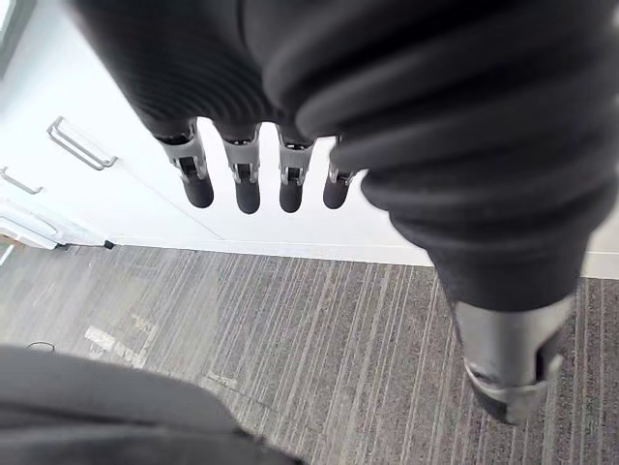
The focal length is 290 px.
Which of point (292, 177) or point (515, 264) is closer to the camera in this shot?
point (515, 264)

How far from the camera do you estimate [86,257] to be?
4.873 feet

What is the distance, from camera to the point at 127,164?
26.88 inches

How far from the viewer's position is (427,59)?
49 mm

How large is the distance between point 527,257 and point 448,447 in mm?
522

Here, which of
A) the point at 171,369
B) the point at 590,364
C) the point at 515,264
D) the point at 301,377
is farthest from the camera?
the point at 171,369

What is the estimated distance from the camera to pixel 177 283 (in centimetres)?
100.4

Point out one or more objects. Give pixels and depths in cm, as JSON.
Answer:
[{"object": "grey striped floor", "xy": [319, 339], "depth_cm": 64.8}]

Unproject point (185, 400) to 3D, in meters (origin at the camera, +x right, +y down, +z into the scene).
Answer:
(-0.038, 0.046, 0.085)

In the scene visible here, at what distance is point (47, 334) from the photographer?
128.3cm

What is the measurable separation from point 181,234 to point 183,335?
357mm

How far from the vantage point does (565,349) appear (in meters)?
0.458

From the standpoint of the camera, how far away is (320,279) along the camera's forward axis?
0.728 metres

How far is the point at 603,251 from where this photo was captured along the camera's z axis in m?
0.479

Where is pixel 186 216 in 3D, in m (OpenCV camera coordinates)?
(-0.395, -0.071, 0.875)

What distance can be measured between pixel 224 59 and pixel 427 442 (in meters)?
0.570

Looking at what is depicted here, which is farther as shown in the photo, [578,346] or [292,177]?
[578,346]

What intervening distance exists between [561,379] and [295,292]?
528mm
